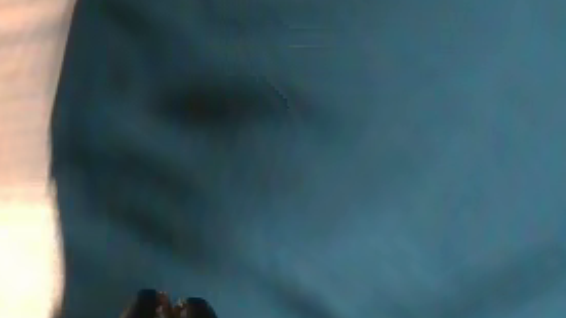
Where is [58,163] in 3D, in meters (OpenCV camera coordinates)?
(-0.073, 0.002, 0.209)

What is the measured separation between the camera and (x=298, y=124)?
204mm

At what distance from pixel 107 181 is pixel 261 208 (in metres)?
0.05

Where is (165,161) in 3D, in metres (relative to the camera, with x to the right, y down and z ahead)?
(-0.038, 0.001, 0.210)

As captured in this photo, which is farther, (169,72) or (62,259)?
(62,259)

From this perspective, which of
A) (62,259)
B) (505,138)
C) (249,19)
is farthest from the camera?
(62,259)

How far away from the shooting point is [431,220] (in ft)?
0.73

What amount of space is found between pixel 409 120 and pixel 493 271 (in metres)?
0.06

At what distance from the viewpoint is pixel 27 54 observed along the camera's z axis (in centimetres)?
18.9

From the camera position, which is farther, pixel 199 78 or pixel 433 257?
pixel 433 257

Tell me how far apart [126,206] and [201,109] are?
0.04 meters

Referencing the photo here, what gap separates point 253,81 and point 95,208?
0.07m

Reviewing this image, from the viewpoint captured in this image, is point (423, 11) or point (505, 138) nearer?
point (423, 11)

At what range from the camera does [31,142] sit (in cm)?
20.5

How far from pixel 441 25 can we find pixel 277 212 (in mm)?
77

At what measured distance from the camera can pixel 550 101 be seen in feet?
0.67

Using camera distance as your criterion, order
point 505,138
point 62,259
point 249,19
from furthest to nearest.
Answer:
point 62,259, point 505,138, point 249,19

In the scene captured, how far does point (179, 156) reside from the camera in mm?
209

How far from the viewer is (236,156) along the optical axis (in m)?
0.21

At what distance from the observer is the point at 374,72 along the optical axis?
0.20m

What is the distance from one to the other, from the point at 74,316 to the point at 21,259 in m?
0.03

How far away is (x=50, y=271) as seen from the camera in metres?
0.23

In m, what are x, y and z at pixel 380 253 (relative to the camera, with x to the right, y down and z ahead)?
(0.031, 0.030, 0.230)
